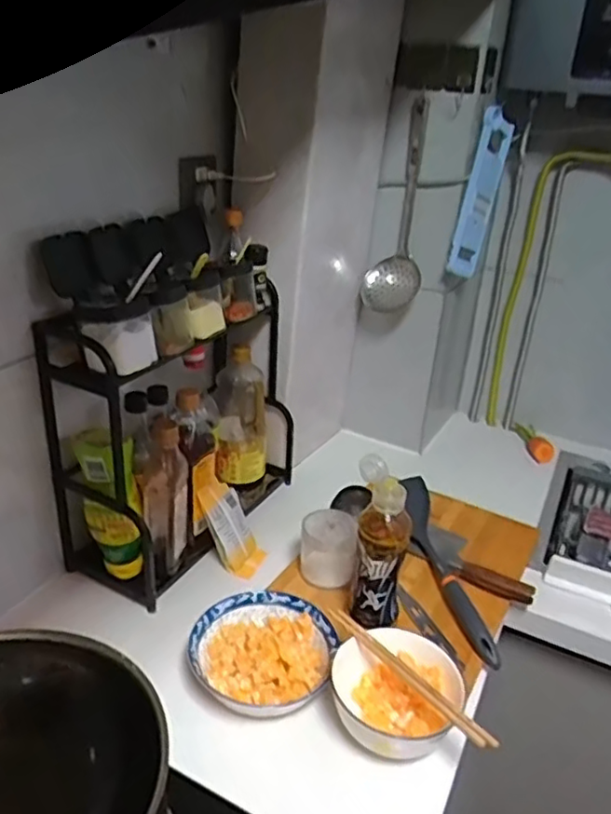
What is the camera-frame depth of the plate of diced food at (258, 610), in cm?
79.3
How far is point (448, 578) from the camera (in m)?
0.936
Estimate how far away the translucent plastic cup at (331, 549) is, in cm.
93.7
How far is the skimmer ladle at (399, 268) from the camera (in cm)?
112.3
